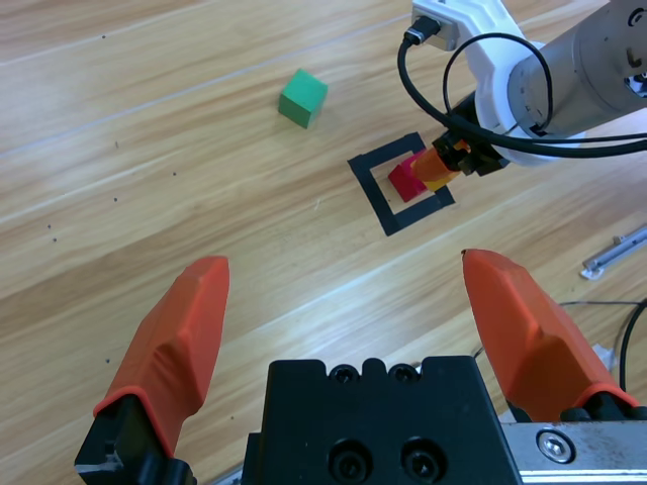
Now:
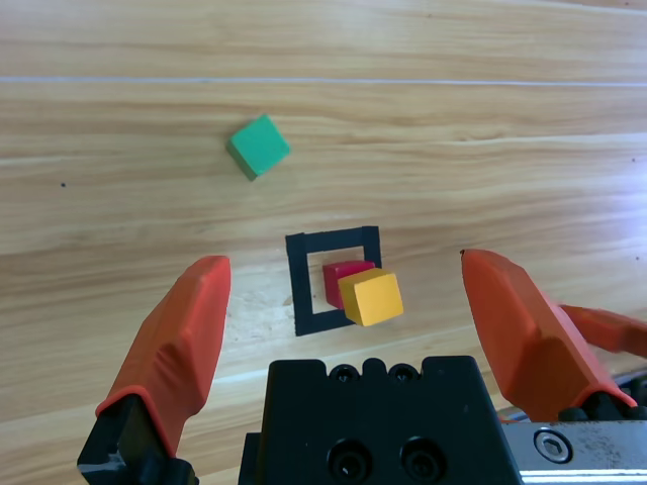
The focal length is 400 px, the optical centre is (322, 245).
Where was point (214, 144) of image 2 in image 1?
[270, 112]
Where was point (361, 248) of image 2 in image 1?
[410, 152]
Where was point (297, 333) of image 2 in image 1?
[387, 234]
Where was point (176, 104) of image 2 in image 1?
[232, 93]
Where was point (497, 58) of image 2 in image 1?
out of view
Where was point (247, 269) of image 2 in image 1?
[328, 194]
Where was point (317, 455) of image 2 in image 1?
on the gripper
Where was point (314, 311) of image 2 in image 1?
[394, 212]
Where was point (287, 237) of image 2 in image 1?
[349, 162]
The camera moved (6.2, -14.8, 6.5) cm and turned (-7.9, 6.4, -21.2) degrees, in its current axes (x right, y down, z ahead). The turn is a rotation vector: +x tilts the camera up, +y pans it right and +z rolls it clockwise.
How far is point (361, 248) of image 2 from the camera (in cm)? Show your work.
In image 1: (410, 152)
Lens distortion: small
With the camera's turn undone = (410, 152) rotated by (7.9, -6.4, 21.2) degrees = (405, 127)
Shift in y = 127 - 248 = -121 px
Pixels from centre = 127 - 245 = -118 px
Depth = (focal length · move down - pixels from centre · move ahead) / shift = (400 · (-14.8) - (-118) · 6.5) / (-121) = (-5920 - (-767)) / (-121) = -5153 / (-121) = 42.6 cm
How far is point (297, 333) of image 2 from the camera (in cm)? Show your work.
In image 1: (387, 234)
Lens distortion: small
With the camera's turn undone = (387, 234) rotated by (7.9, -6.4, 21.2) degrees = (353, 196)
Shift in y = 196 - 333 = -137 px
Pixels from centre = 196 - 245 = -49 px
Depth = (focal length · move down - pixels from centre · move ahead) / shift = (400 · (-14.8) - (-49) · 6.5) / (-137) = (-5920 - (-318.5)) / (-137) = -5601.5 / (-137) = 40.9 cm
